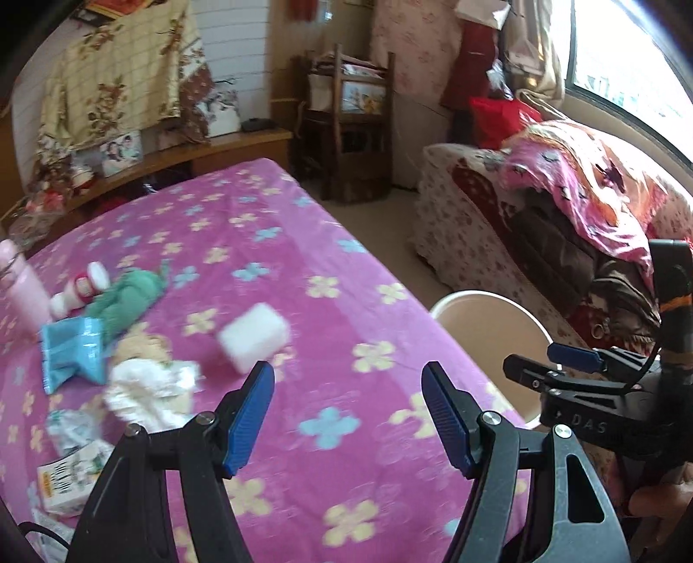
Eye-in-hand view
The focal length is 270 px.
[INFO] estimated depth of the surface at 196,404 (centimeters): 20
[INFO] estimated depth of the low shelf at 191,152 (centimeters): 103
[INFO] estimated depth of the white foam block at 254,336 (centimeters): 22
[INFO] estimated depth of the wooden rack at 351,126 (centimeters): 123
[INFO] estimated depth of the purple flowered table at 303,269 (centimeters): 33
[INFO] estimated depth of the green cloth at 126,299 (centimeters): 23
